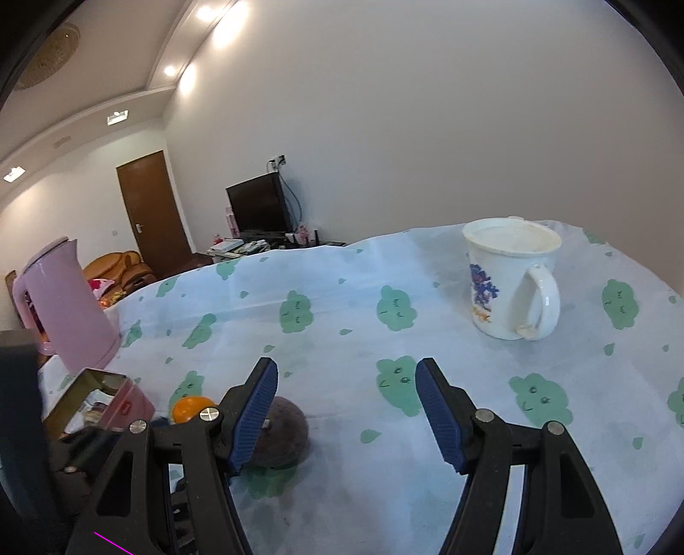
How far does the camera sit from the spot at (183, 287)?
Looks like 14.6in.
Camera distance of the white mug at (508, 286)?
I'd estimate 7.4in.
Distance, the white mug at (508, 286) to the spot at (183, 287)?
Somewhere around 17.3in.
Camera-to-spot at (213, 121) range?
Close to 76.6in.
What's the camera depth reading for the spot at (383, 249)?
Its depth is about 13.0in.
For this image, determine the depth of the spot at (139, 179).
That's 113.2in.
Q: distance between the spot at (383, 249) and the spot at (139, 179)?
That's roughly 178.0in.
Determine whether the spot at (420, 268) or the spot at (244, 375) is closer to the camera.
That would be the spot at (244, 375).
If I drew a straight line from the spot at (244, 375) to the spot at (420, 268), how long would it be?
Best guess: 9.2in.
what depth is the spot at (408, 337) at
10.0in or so.
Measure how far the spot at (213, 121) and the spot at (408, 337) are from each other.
It comes to 110.4in.
